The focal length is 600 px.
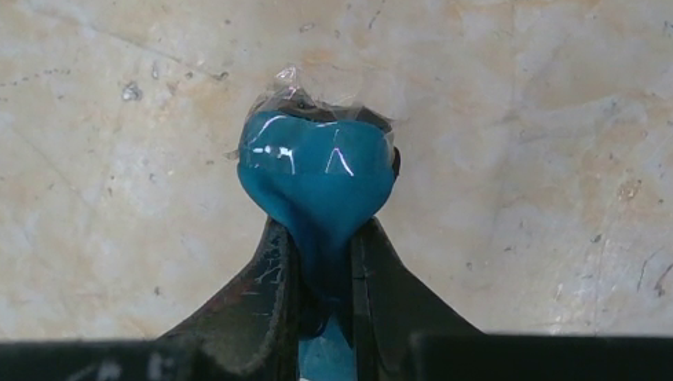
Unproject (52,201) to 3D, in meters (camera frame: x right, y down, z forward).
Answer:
(-0.132, 0.005, 0.281)

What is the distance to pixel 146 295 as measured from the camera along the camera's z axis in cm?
27.8

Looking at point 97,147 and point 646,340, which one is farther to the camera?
point 97,147

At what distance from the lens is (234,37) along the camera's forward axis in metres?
0.25

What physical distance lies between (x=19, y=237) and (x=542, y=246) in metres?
0.24

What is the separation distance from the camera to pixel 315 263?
0.11 meters

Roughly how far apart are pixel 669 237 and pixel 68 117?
26.0 centimetres

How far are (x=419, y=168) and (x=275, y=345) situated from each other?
17.5 centimetres

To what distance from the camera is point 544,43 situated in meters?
0.23

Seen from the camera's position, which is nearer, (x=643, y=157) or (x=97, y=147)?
(x=643, y=157)

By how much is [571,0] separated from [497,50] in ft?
0.11

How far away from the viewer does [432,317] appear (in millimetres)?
86

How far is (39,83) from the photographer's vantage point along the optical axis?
27.4 centimetres

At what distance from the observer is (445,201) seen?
9.52 inches

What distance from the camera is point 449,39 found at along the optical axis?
0.761ft

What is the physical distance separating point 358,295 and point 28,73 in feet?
0.79

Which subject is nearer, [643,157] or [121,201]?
[643,157]

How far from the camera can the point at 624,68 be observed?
0.721 feet

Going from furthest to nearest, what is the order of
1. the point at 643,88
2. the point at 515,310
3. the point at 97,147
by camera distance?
the point at 97,147 → the point at 515,310 → the point at 643,88

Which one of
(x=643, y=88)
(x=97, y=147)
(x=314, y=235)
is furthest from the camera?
(x=97, y=147)

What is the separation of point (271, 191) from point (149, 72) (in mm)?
161

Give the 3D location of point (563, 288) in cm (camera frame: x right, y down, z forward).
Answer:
(9.0, 3.9, 23.7)

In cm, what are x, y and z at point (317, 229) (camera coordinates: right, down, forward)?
(-0.4, 0.8, 12.4)
